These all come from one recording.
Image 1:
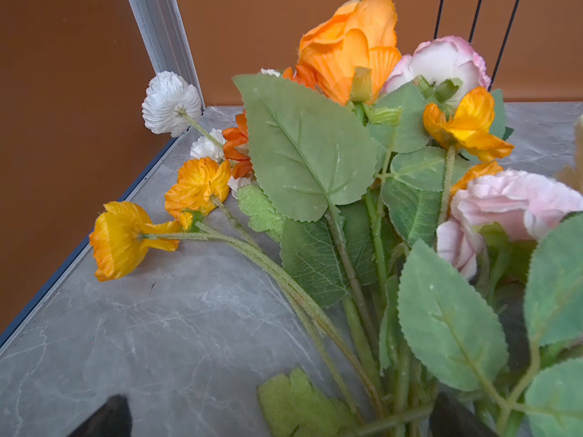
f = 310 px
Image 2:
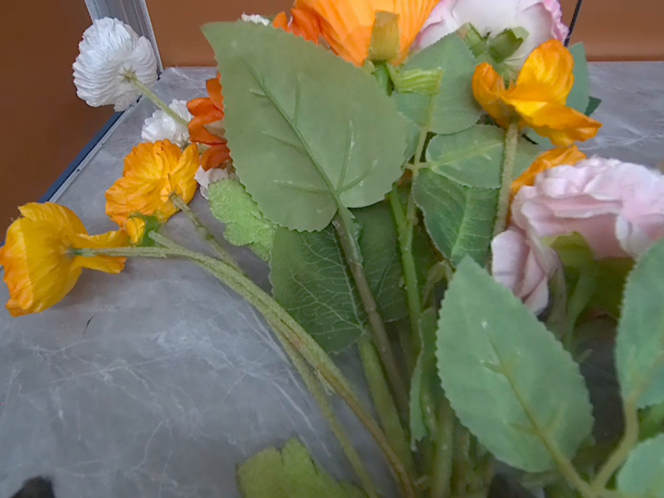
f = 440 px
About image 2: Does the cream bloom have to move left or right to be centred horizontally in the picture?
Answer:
right
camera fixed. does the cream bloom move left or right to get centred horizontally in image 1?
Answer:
right
